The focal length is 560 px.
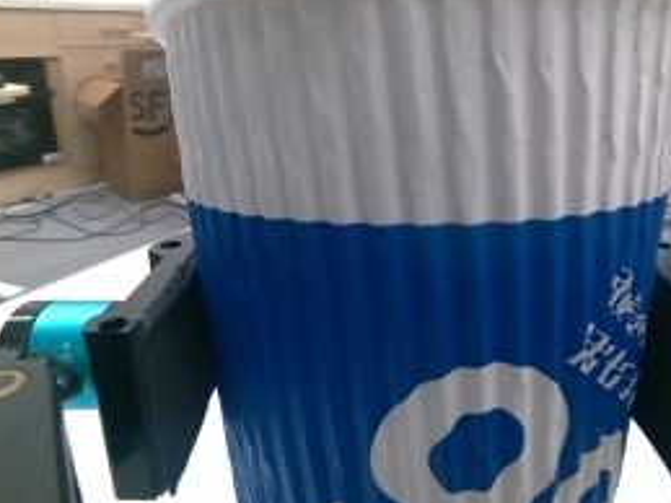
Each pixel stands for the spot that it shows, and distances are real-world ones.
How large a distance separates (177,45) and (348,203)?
0.030m

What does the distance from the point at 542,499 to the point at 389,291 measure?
0.122ft

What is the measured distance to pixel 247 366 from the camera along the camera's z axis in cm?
7.7

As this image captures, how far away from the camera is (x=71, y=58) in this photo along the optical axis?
2.553 metres

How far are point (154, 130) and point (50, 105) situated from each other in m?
0.470

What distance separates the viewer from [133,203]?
2599mm

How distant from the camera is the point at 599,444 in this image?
2.96 inches

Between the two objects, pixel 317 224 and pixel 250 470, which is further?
pixel 250 470

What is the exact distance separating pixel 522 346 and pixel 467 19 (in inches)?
1.42

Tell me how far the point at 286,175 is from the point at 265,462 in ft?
0.137

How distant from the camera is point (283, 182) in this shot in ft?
0.207

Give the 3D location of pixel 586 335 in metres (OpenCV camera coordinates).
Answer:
(0.031, 0.010, 0.067)

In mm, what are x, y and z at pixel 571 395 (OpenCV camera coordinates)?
(30, 18, 70)

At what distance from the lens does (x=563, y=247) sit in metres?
0.062

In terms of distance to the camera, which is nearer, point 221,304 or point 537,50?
point 537,50

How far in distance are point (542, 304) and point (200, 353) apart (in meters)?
0.052

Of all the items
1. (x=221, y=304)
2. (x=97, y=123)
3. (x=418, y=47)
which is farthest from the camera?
(x=97, y=123)

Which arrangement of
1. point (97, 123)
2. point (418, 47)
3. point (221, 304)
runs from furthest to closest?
point (97, 123) > point (221, 304) > point (418, 47)

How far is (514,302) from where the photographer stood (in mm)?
62

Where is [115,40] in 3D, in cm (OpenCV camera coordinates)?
(-104.6, -100.5, 270.3)

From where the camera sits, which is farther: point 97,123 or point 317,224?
point 97,123

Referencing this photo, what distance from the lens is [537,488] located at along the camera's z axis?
7.2cm

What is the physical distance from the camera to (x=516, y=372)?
65 millimetres
